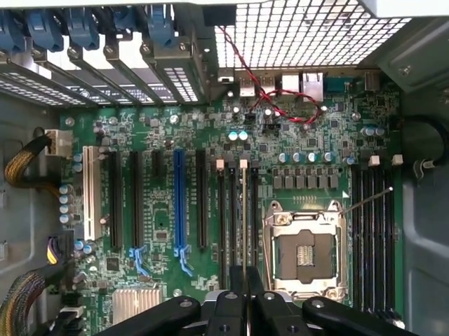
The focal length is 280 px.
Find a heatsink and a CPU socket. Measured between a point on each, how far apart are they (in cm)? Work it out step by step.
Heatsink: pixel (136, 304), depth ≈ 25.8 cm
CPU socket: pixel (304, 253), depth ≈ 25.7 cm
Difference across the image ≈ 16.5 cm
Depth difference = 25.8 - 25.7 = 0.1 cm
Total distance = √(difference across the image² + depth difference²) = √(16.5² + 0.1²) = 16.5 cm
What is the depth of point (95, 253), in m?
0.263
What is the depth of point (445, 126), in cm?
20.6
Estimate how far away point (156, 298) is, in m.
0.259
